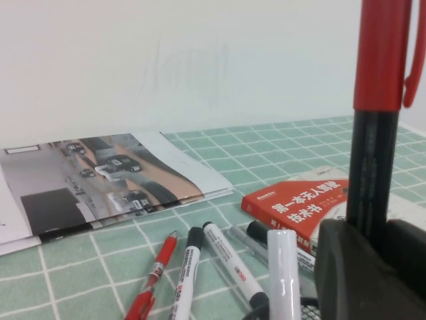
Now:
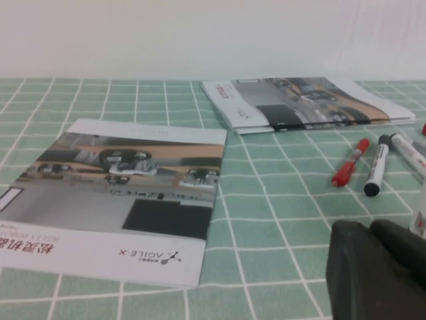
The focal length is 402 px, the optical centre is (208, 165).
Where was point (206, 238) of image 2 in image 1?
out of view
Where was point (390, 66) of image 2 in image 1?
[204, 115]
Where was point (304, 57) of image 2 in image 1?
[100, 112]
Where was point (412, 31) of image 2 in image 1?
[221, 75]
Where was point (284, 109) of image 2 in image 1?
[63, 197]
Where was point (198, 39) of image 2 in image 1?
out of view
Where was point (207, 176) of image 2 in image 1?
out of view
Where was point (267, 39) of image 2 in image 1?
[43, 91]
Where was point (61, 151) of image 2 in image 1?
out of view
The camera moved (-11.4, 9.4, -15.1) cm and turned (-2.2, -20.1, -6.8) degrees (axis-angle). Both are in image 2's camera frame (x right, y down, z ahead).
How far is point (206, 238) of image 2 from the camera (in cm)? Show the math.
Match in image 1: out of view, so can't triangulate
Estimated depth ≈ 36.1 cm
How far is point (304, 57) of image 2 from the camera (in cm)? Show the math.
Match in image 1: (100, 112)
Lens distortion: small
Corrected for the turn = (100, 112) rotated by (2.2, 20.1, 6.8) degrees = (251, 94)
Shift in x = 251 - 304 = -53 px
Pixels from centre = 251 - 208 = 43 px
Depth = (focal length × move right - pixels from centre × move ahead) / shift = (402 × (-11.4) - 43 × (-15.1)) / (-53) = (-4582.8 - (-649.3)) / (-53) = -3933.5 / (-53) = 74.2 cm
